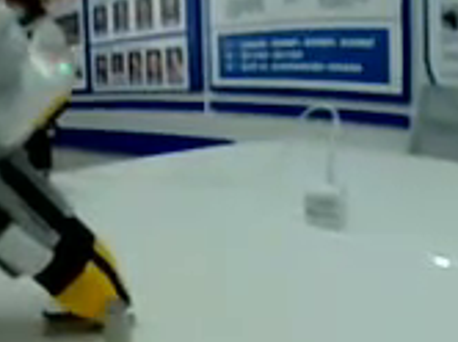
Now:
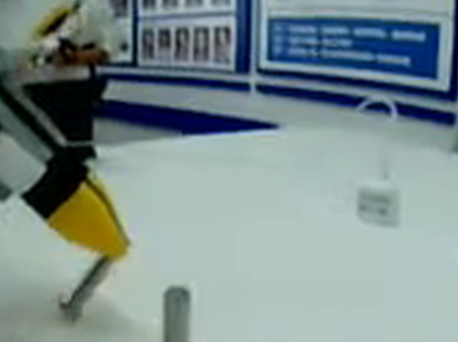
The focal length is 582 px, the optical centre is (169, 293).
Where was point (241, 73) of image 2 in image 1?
[194, 92]
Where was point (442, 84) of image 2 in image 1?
[395, 87]
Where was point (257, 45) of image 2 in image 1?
[209, 63]
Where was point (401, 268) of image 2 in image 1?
[352, 269]
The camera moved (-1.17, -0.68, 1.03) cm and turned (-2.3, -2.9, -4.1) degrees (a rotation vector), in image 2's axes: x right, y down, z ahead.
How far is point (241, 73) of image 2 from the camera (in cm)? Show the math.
In image 1: (194, 92)
Lens distortion: too large to triangulate
Depth: about 303.5 cm
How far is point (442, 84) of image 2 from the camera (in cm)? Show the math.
In image 1: (395, 87)
Lens distortion: too large to triangulate
Depth: about 207.5 cm
